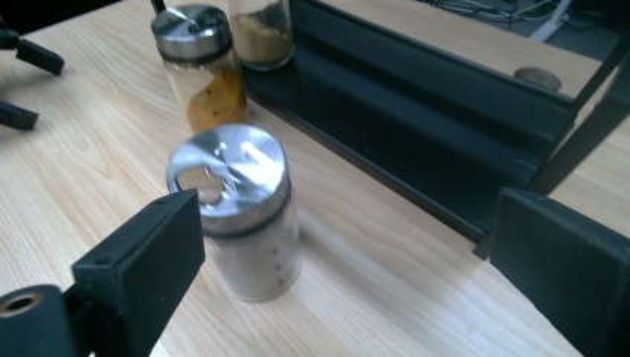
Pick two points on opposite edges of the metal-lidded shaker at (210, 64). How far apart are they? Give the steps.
Real size ≈ 5.2 cm
Opposite edges: (168, 75), (235, 58)
Apparent size = sqrt((235 - 168)^2 + (75 - 58)^2) = 69 px
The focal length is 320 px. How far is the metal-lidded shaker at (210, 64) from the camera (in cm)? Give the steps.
Distance = focal length * real size / apparent size = 320 * 5.2 / 69 = 24.1 cm
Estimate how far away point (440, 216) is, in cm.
23.6
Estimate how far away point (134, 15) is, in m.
0.464
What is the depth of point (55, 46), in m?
0.410
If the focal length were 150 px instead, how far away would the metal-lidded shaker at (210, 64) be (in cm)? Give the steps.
Distance = focal length * real size / apparent size = 150 * 5.2 / 69 = 11.3 cm
